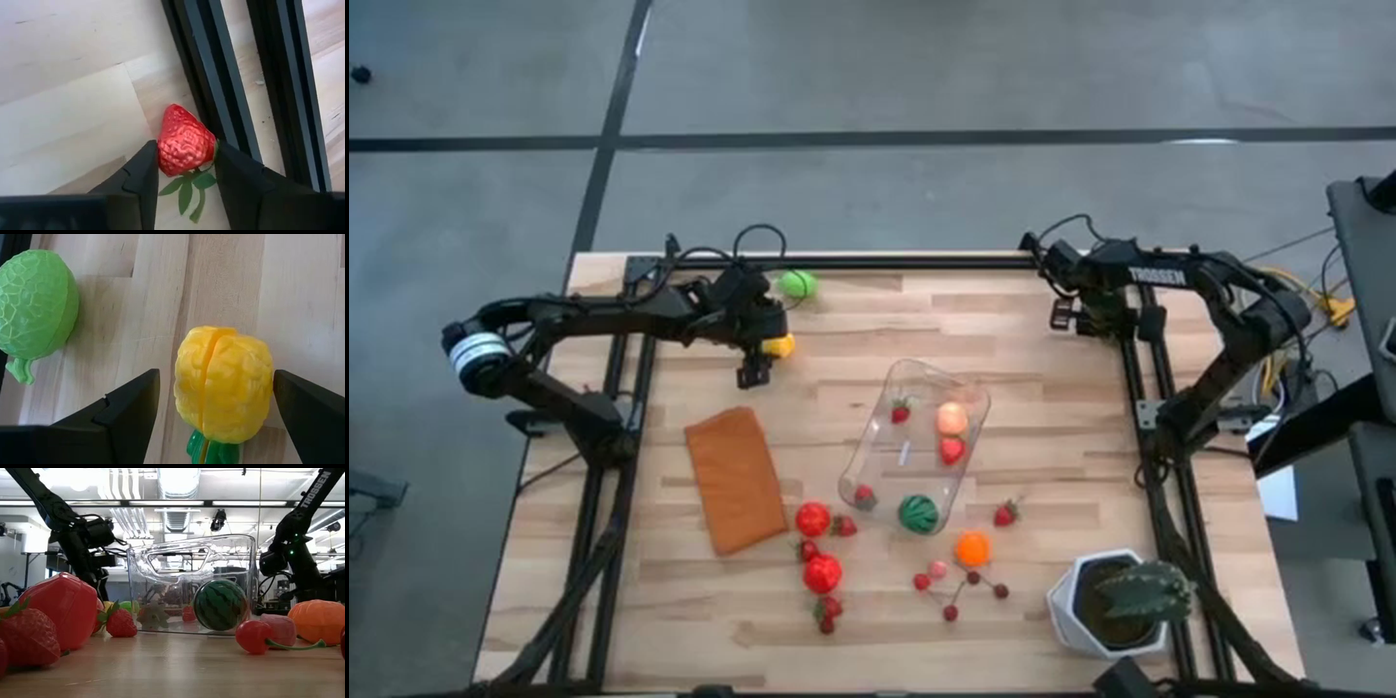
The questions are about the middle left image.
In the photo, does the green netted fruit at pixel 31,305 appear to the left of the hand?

yes

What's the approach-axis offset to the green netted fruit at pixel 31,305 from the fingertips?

It's 2.9 cm.

